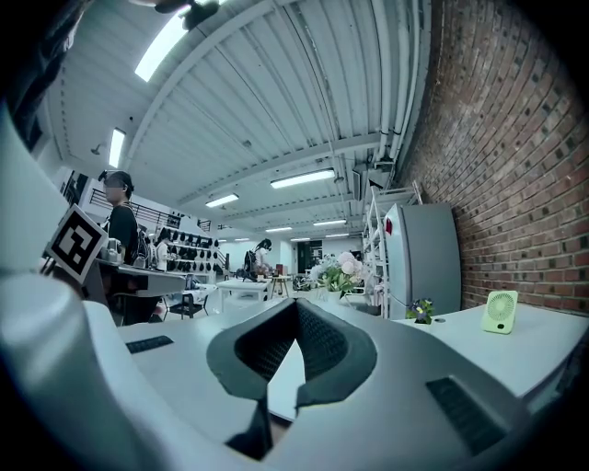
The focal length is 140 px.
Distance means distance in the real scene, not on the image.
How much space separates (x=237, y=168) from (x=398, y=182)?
3120 mm

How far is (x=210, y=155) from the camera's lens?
219.7cm

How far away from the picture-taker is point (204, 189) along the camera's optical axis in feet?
10.601

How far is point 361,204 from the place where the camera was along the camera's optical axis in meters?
3.791

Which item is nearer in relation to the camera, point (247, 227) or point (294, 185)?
point (294, 185)

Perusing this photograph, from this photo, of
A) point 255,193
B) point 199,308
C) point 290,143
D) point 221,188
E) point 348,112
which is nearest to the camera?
point 348,112

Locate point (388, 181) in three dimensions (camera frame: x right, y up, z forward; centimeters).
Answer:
(175.8, 91.9, 221.0)

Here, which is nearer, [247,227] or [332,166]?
[332,166]

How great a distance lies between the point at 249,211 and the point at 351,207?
131.53 inches

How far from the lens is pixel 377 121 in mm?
1490

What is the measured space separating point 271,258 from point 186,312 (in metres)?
3.161

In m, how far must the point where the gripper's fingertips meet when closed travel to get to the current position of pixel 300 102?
2.093

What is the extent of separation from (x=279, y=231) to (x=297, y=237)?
26.77 inches

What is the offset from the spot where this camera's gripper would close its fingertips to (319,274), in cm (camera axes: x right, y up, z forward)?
(10.9, -12.1, 42.9)

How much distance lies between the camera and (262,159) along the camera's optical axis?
2.407 metres

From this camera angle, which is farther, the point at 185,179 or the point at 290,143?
the point at 185,179

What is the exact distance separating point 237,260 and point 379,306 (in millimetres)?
4730

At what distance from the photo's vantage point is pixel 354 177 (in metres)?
2.442

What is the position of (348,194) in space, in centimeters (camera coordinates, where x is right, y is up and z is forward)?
(146.3, 98.9, 354.8)

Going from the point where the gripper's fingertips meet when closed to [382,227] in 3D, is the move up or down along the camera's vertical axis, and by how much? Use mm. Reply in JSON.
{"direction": "up", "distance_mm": 94}

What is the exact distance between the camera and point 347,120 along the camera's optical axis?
1.560 m

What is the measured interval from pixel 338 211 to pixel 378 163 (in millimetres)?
2466

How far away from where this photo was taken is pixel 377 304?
1.677 m

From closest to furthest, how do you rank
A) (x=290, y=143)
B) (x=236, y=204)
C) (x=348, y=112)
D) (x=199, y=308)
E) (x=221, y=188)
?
(x=348, y=112) < (x=199, y=308) < (x=290, y=143) < (x=221, y=188) < (x=236, y=204)

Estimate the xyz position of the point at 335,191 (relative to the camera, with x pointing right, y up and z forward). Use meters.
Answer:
(1.094, 1.045, 3.529)

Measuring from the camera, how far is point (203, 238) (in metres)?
4.235

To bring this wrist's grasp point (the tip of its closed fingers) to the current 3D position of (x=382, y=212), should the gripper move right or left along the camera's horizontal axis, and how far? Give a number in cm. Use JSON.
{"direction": "right", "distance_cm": 125.9}
